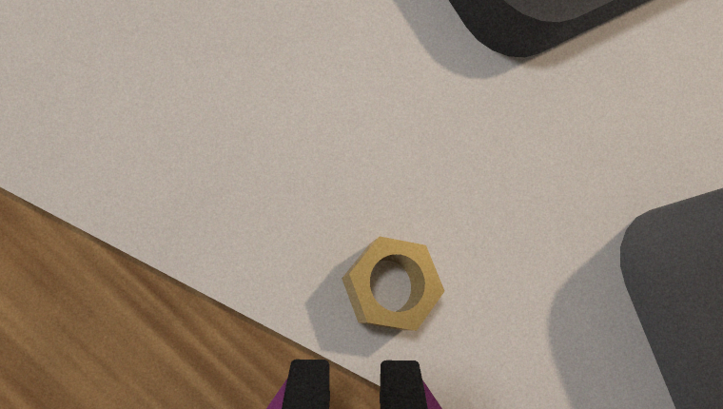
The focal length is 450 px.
Query: Note to self: check how much farther the spot at column 547, row 145 is from the camera than the nut at pixel column 417, row 274.
Result: Around 3.2 centimeters
Query: How far back from the lens is the spot at column 720, row 85?
Result: Around 20.0 centimeters
Query: closer one? the spot at column 139, row 9 / the spot at column 118, row 400
Result: The spot at column 118, row 400
Query: Quick one: depth of the spot at column 420, row 150?
Result: Around 16.2 centimeters
Query: Taking depth into account, what's the distance between the spot at column 146, row 200 and the spot at column 118, row 400?
Result: Around 5.8 centimeters
